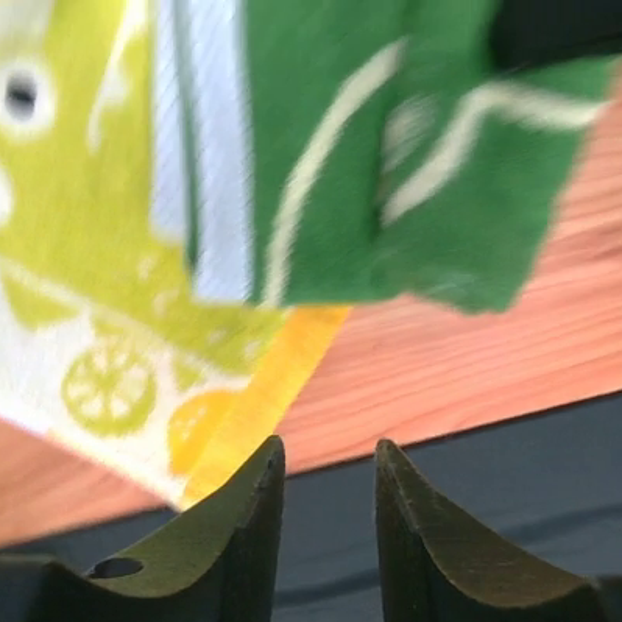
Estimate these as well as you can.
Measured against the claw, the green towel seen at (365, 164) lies right.
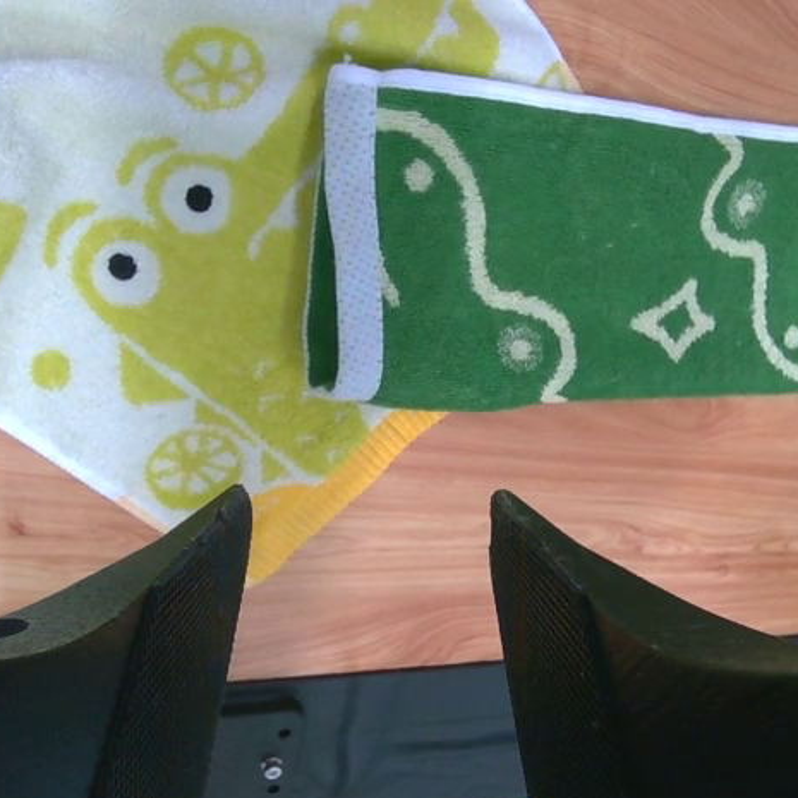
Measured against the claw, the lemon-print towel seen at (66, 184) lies left.
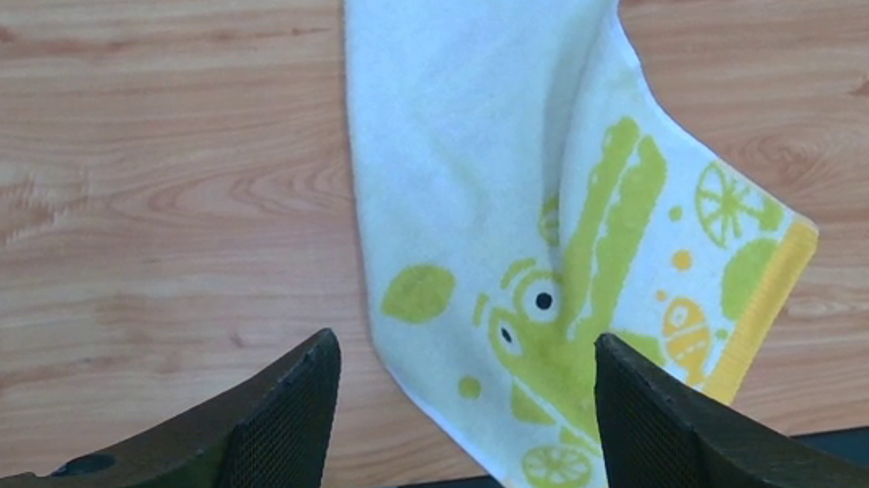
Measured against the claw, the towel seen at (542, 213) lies right.
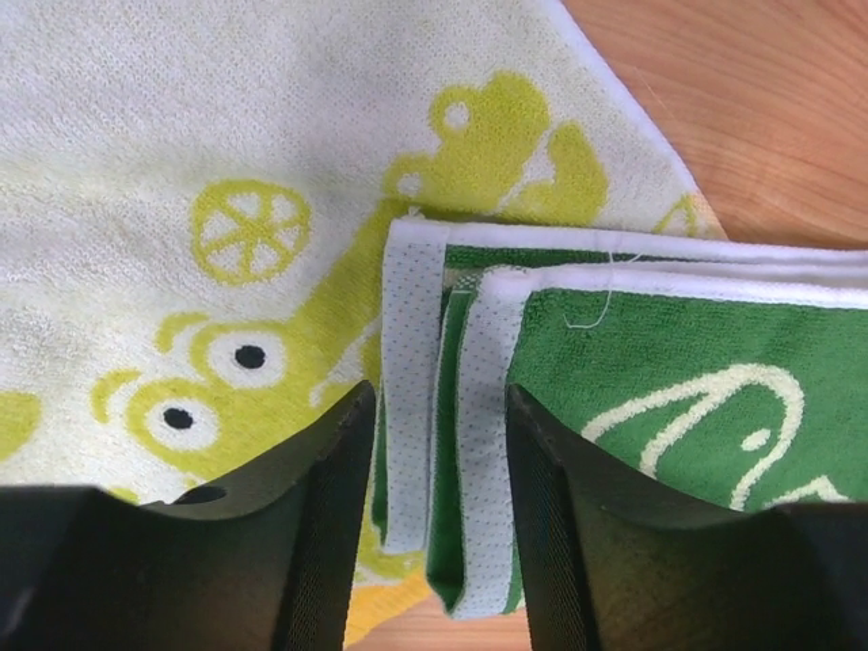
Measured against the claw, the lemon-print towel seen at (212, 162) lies left.
